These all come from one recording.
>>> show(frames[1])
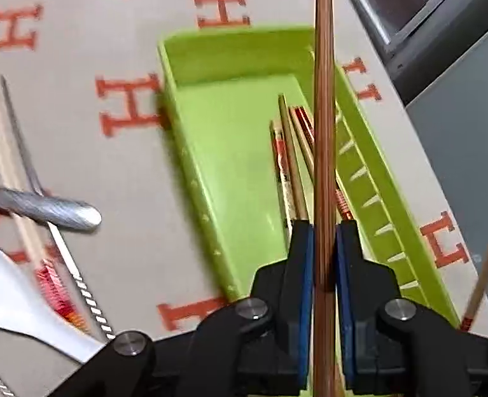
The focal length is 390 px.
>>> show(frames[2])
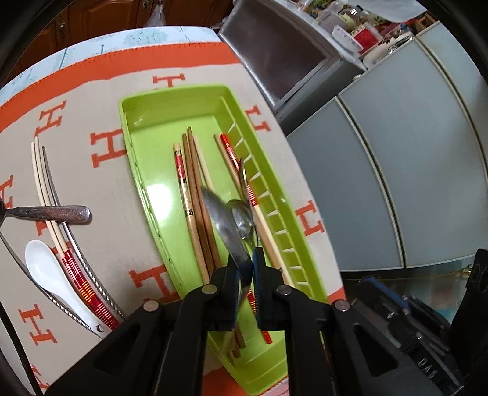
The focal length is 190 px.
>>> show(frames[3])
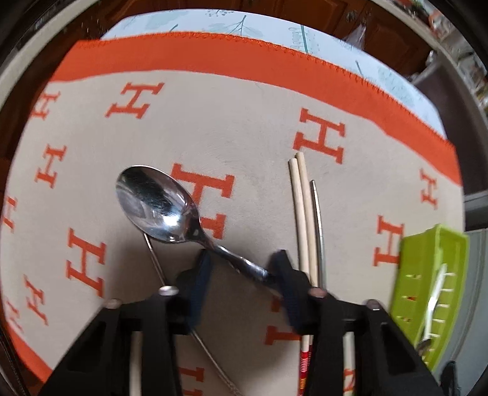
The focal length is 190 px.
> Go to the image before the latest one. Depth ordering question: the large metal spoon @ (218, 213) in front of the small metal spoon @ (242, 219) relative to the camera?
yes
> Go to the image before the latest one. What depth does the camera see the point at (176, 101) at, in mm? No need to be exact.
approx. 170 mm
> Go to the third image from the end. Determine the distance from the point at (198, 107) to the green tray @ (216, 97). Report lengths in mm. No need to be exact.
approx. 16 mm
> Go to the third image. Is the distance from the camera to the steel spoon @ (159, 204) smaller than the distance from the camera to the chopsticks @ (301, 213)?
yes
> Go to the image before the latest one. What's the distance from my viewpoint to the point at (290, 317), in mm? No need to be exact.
approx. 64 mm
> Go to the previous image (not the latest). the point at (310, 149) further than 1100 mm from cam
no
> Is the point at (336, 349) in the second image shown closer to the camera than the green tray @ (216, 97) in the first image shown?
yes
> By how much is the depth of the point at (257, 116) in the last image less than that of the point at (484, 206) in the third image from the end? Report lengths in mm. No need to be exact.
457 mm
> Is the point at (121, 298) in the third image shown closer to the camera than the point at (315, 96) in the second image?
yes
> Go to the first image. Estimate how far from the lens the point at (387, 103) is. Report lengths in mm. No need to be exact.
approx. 314 mm
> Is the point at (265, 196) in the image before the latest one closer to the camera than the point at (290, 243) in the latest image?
no
